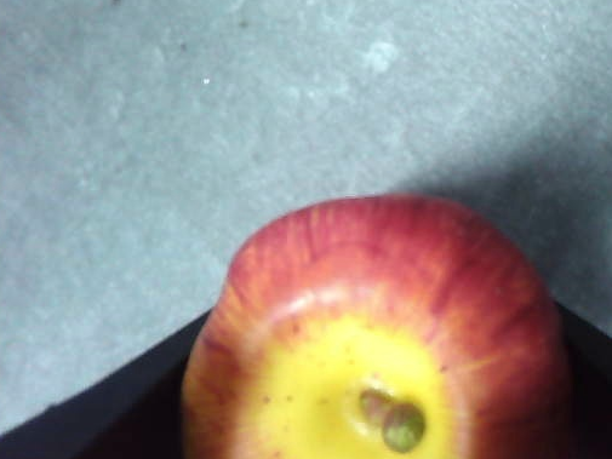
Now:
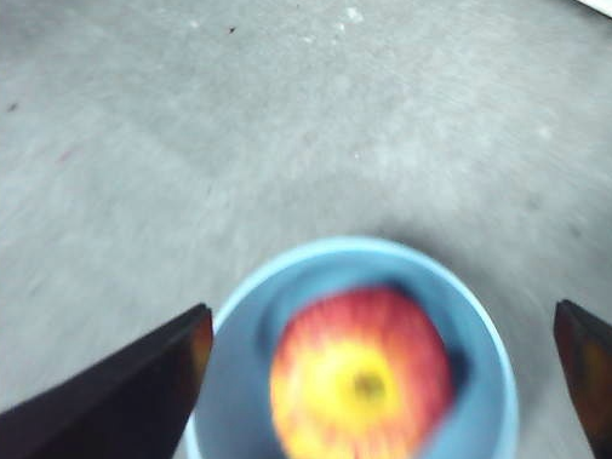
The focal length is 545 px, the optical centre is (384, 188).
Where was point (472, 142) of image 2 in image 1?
out of view
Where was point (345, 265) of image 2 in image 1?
out of view
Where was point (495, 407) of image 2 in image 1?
out of view
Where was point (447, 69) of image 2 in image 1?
out of view
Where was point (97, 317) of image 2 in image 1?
out of view
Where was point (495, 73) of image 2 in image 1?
out of view
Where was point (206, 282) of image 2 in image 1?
out of view
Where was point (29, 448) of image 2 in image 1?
on the gripper
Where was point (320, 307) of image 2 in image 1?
moved
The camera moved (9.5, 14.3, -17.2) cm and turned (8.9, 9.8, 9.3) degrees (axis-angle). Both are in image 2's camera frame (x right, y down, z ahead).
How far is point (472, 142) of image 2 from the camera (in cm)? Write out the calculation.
Match in image 1: out of view, so can't triangulate
Depth by eye ≈ 29.0 cm
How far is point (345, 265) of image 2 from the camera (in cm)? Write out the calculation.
Match in image 1: out of view, so can't triangulate
Depth by eye ≈ 22.7 cm
